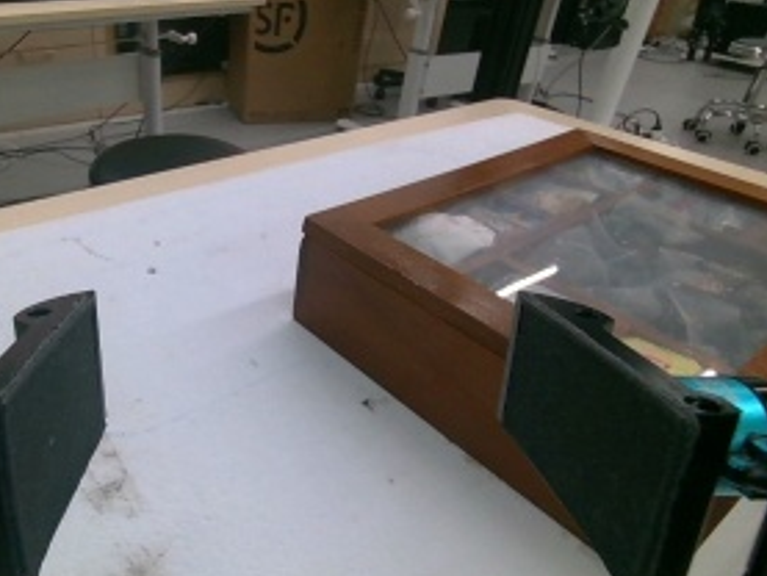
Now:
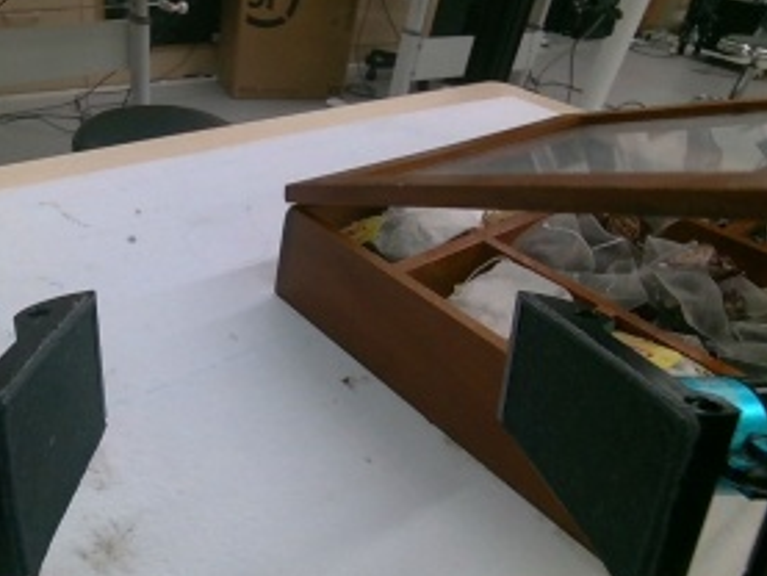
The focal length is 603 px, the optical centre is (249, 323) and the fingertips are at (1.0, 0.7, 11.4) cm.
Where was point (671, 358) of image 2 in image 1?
[689, 368]
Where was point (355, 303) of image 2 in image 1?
[372, 324]
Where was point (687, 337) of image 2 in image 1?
[704, 348]
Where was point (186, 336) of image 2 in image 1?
[209, 364]
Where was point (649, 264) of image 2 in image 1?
[663, 276]
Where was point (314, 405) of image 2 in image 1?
[335, 428]
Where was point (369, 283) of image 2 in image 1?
[385, 305]
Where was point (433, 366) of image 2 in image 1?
[450, 384]
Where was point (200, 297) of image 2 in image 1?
[221, 325]
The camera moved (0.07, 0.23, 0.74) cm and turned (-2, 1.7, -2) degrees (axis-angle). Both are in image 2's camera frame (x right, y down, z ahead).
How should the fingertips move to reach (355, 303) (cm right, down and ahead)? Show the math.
Same point in image 1: (372, 324)
Lens distortion: small
Corrected for the turn = (372, 324) rotated by (2, -1.7, 2) degrees = (354, 307)
Parallax in y = 307 - 303 = 4 px, too small to triangulate
Depth by eye ≈ 26.9 cm
Right of the camera = (x - centre x) * depth / focal length = (355 - 249) * 26.9 / 603 = 4.7 cm
Down from the camera = (y - centre y) * depth / focal length = (303 - 323) * 26.9 / 603 = -0.9 cm
Offset = (right, down, depth) - fingertips = (4.7, -0.9, 26.9) - (1.0, 0.7, 11.4) = (3.7, -1.6, 15.5) cm
If I closed now, would that point be between the fingertips? no
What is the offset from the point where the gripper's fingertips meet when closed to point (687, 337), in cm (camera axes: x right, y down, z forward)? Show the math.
Same point in image 1: (704, 348)
Lens distortion: small, but there's too little parallax to triangulate reliably
Depth by eye ≈ 23.3 cm
Right of the camera ≈ 17.1 cm
Down from the camera ≈ 0.5 cm
Offset = (right, down, depth) - fingertips = (17.1, 0.5, 23.3) - (1.0, 0.7, 11.4) = (16.1, -0.2, 11.9) cm
If I closed now, would that point be between the fingertips? no
